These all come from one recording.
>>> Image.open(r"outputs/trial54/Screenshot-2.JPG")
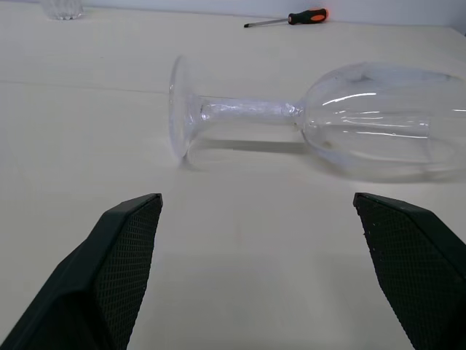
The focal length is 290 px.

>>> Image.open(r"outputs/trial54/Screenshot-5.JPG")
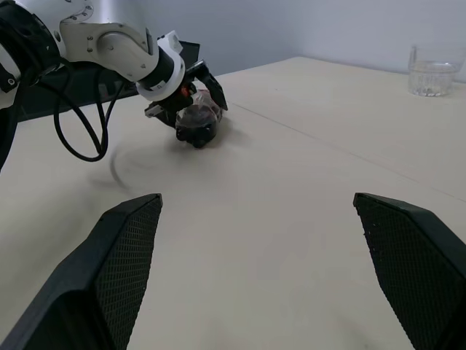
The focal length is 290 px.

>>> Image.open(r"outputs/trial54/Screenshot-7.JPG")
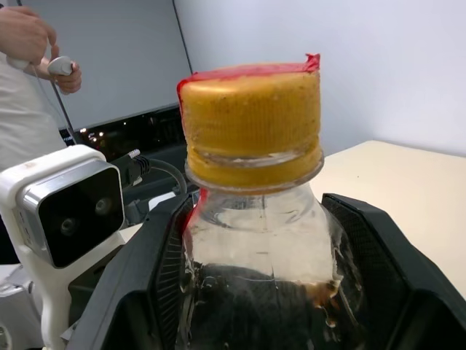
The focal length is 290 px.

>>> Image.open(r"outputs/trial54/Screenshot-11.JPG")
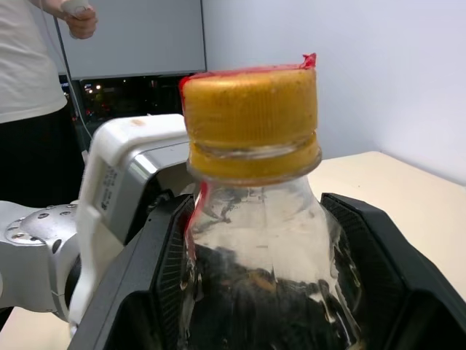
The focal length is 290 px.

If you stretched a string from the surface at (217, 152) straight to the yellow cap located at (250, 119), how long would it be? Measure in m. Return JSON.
{"value_m": 0.01}

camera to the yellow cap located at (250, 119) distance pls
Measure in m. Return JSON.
{"value_m": 0.06}

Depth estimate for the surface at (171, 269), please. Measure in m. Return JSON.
{"value_m": 0.07}

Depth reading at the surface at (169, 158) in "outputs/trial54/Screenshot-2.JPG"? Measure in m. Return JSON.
{"value_m": 0.22}

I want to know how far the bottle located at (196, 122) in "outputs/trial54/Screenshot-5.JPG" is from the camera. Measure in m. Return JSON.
{"value_m": 0.41}

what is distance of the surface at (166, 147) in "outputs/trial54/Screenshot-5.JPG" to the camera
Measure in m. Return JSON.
{"value_m": 0.43}

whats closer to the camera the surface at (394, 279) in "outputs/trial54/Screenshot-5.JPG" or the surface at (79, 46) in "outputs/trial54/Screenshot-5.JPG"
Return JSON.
{"value": "surface at (394, 279) in \"outputs/trial54/Screenshot-5.JPG\""}

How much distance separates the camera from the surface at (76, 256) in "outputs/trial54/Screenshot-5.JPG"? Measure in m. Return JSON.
{"value_m": 0.06}

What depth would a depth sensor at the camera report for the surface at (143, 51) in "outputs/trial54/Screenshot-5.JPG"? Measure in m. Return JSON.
{"value_m": 0.30}

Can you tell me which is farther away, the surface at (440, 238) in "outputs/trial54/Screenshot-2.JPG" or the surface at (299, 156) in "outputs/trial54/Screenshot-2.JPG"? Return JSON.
{"value": "surface at (299, 156) in \"outputs/trial54/Screenshot-2.JPG\""}

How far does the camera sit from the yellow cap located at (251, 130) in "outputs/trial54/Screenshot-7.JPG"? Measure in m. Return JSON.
{"value_m": 0.06}

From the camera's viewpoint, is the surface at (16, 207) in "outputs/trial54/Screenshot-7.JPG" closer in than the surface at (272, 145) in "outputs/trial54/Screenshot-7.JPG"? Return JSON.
{"value": false}

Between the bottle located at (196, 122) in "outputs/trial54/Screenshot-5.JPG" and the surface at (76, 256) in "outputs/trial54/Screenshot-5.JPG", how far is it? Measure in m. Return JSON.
{"value_m": 0.36}

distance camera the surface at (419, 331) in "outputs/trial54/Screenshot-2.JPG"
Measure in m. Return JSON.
{"value_m": 0.07}

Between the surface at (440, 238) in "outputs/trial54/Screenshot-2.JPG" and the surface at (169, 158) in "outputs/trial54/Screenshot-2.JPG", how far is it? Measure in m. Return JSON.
{"value_m": 0.18}

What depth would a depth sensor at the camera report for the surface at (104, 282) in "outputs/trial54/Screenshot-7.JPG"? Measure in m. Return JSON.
{"value_m": 0.06}

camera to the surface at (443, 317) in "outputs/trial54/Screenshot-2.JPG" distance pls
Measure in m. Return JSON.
{"value_m": 0.06}

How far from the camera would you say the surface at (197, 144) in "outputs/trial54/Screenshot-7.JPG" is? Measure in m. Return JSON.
{"value_m": 0.07}

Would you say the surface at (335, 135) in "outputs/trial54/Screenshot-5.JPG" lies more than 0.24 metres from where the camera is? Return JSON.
{"value": true}

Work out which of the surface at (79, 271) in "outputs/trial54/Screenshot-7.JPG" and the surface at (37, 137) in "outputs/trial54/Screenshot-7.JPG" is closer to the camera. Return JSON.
{"value": "surface at (79, 271) in \"outputs/trial54/Screenshot-7.JPG\""}

